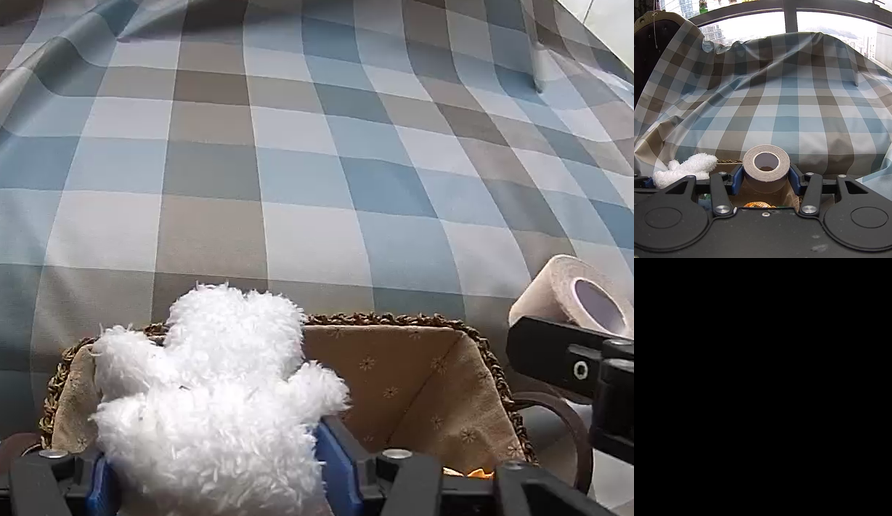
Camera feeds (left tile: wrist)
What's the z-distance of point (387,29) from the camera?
approx. 58.6 cm
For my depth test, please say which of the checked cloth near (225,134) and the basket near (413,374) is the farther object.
the checked cloth
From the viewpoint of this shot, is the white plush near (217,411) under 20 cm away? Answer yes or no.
yes
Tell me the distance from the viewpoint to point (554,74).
approx. 65.2 cm
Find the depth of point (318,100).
approx. 46.0 cm
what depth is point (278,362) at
approx. 15.2 cm
